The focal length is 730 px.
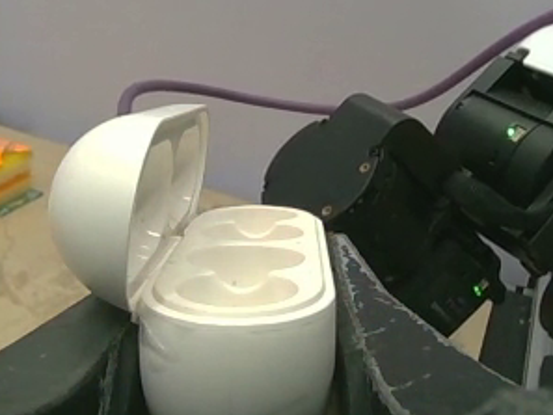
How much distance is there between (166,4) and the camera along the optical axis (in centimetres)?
84.9

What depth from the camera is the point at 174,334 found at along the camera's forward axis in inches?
3.27

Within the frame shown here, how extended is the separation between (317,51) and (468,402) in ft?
2.456

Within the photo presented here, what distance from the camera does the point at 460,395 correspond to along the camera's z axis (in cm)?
7.4

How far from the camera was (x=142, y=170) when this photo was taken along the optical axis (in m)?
0.088

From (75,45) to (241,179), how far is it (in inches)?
10.96

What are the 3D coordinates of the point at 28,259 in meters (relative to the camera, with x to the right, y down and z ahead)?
(-0.217, 0.044, 0.650)

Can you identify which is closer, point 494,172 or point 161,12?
point 494,172

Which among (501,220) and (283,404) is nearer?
(283,404)

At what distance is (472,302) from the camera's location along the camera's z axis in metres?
0.324

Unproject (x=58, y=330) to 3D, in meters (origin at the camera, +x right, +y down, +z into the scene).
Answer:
(-0.028, 0.016, 0.096)

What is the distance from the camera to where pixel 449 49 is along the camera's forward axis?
2.422 feet

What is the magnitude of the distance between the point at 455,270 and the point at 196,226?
0.220 m

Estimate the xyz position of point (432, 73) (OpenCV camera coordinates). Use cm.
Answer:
(16.5, -14.2, 75.3)

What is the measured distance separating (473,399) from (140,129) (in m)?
0.052

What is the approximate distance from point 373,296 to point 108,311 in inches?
1.50

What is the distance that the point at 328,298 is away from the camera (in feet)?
0.341

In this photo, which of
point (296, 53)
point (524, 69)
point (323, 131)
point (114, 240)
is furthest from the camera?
point (296, 53)

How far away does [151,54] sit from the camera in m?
0.878

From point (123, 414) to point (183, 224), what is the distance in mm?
36

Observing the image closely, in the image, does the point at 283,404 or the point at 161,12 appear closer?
the point at 283,404

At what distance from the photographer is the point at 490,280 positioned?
328 mm

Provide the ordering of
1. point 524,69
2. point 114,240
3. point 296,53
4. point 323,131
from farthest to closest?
point 296,53 → point 524,69 → point 323,131 → point 114,240
